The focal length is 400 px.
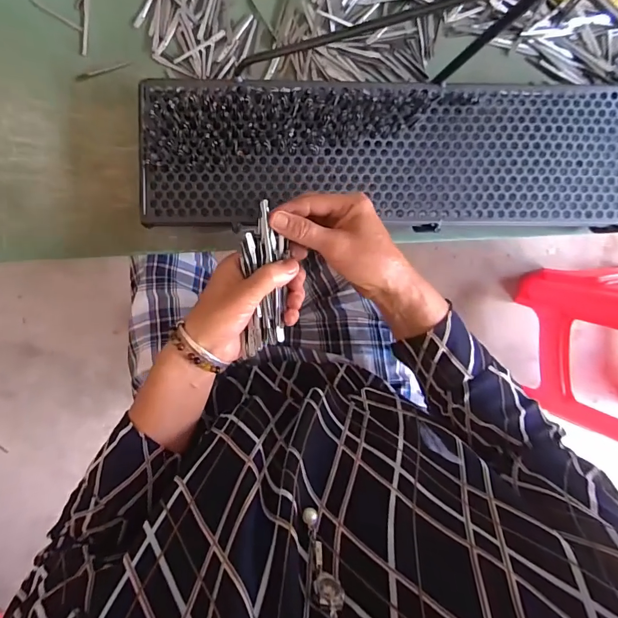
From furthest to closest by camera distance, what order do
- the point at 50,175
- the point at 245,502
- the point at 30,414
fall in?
the point at 30,414 → the point at 50,175 → the point at 245,502

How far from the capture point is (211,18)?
41.1cm

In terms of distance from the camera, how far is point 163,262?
1.688 feet

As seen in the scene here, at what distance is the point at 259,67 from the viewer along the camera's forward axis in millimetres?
430

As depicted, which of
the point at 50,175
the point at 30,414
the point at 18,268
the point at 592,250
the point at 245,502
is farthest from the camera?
the point at 592,250

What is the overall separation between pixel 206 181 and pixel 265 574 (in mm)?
321

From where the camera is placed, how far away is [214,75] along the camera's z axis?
0.420 meters

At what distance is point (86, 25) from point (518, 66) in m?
0.516

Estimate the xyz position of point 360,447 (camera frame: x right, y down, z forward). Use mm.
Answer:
(38, 109, 349)

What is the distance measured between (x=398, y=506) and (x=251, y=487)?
101 mm

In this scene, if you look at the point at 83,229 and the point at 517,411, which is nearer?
the point at 517,411

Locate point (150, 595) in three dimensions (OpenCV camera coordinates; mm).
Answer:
(-92, 159, 235)

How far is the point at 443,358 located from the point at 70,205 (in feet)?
1.390

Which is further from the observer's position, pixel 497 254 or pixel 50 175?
pixel 497 254

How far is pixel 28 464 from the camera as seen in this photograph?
1.068 metres

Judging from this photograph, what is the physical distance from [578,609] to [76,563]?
0.310 m

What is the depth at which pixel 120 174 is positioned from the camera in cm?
42.5

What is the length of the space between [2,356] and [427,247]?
1.216 meters

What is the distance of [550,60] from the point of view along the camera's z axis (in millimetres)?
490

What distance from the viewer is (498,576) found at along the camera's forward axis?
0.252 metres

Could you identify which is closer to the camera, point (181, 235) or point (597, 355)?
point (181, 235)

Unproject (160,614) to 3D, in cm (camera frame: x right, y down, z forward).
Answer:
(-8.4, 16.3, 22.8)

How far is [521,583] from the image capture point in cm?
24.6
